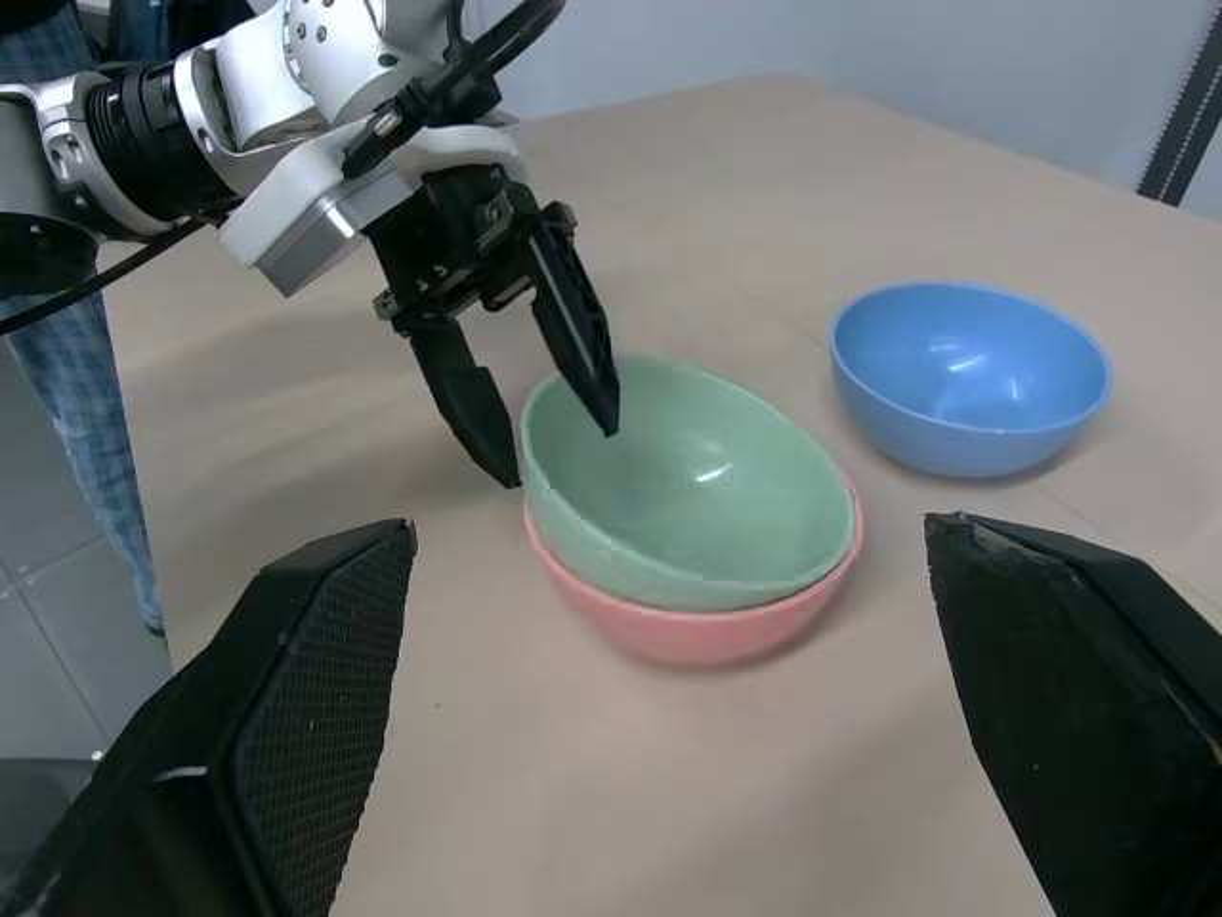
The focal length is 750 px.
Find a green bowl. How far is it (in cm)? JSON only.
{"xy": [711, 507], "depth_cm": 34.0}
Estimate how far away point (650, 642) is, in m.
0.271
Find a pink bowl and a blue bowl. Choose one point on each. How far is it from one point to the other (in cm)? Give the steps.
Pink bowl: pixel (680, 639), depth ≈ 26.3 cm
Blue bowl: pixel (965, 381), depth ≈ 41.1 cm
Offset in the image plane ≈ 20.4 cm
Depth offset = 41.1 - 26.3 = 14.8 cm
Distance = √(offset in the image plane² + depth offset²) = √(20.4² + 14.8²) = 25.2 cm
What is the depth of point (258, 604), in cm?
7.1
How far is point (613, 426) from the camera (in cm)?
27.1
